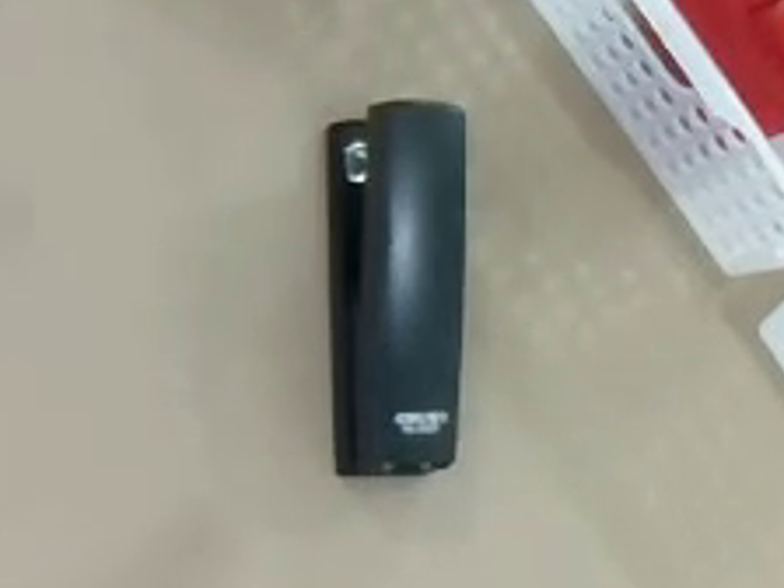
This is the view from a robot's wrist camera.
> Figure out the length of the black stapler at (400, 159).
Around 0.112 m.
